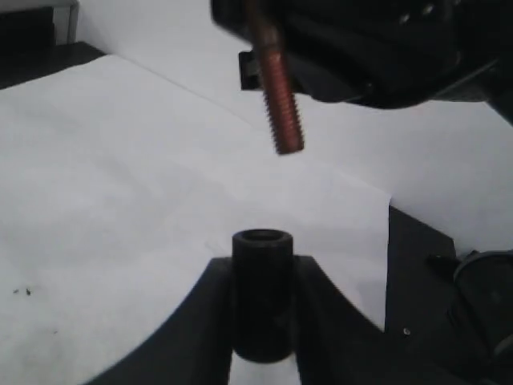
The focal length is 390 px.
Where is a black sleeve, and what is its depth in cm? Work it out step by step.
Pixel: (262, 296)
Opposite edges: (263, 228), (263, 362)
Span in the image = 362 - 228 = 134 px
Physical span ≈ 3.7 cm
Depth = focal length · physical span / span in the image = 390 · 3.7 / 134 = 10.8 cm
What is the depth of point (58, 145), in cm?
48.8
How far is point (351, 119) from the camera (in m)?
0.60
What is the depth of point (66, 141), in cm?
49.9
